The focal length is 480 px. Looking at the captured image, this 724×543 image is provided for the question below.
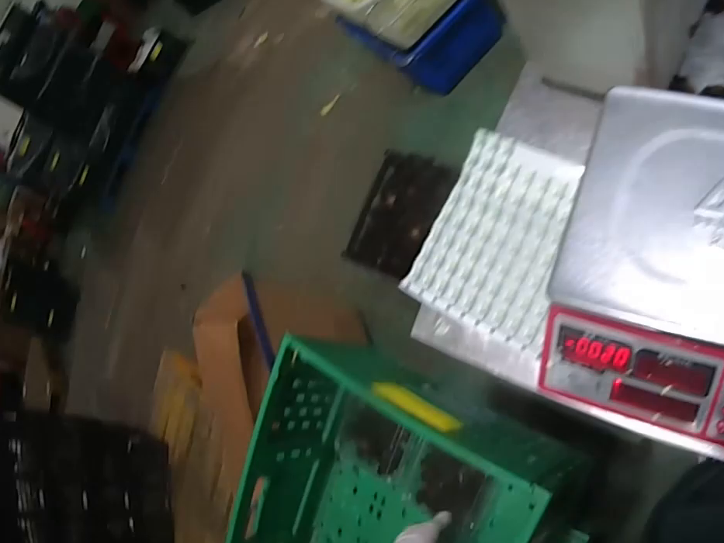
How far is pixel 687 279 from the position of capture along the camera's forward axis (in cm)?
30.7

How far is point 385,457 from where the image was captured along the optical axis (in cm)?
66.3

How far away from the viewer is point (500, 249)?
52.0 centimetres

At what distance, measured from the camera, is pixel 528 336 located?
1.553 feet

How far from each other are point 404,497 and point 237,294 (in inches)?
31.66

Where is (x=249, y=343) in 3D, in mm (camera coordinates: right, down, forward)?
(-318, 193, 1280)

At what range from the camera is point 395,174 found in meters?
1.277

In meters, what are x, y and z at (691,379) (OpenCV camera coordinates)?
(0.262, 0.096, 0.318)

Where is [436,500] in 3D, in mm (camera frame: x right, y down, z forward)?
(81, 312, 596)

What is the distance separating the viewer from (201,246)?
6.737 feet

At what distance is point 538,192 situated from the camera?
0.499m

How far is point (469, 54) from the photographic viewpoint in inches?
54.02

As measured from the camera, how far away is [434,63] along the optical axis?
1350 mm
